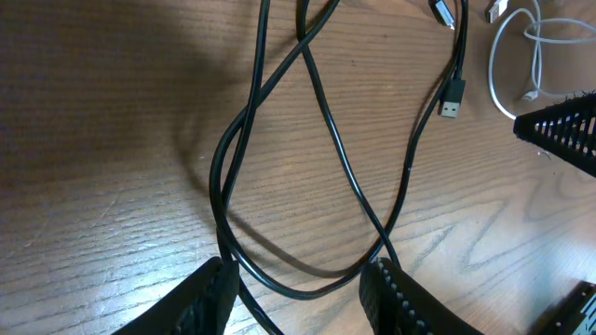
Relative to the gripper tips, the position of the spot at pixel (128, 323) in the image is lower.
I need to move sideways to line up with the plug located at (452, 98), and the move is 0.13 meters to the right.
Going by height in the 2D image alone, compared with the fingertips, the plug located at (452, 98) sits higher.
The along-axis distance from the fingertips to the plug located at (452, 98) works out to 0.18 meters.
